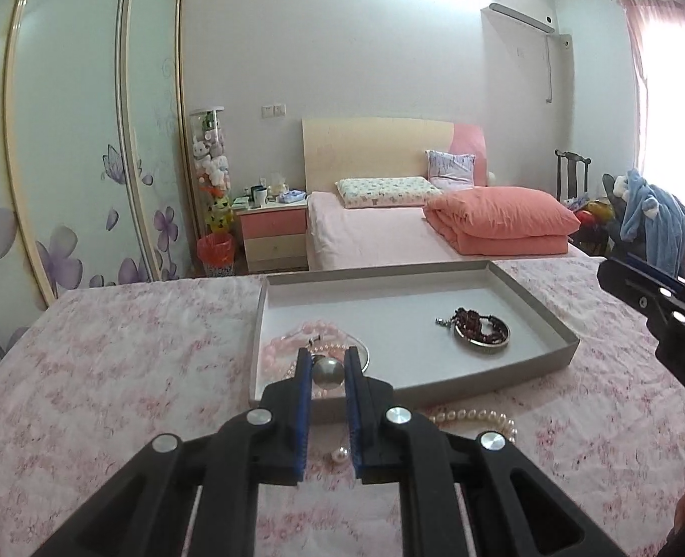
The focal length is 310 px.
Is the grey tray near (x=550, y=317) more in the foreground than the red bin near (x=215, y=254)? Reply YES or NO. YES
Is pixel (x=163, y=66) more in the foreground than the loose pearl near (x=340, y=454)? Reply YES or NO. NO
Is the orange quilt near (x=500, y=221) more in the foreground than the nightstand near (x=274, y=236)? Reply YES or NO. YES
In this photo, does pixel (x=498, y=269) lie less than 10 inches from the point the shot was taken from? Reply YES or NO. NO
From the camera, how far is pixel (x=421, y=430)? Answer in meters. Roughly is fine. It's roughly 0.07 meters from the lens.
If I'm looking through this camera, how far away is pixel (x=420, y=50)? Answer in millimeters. Its depth is about 1908 millimeters.
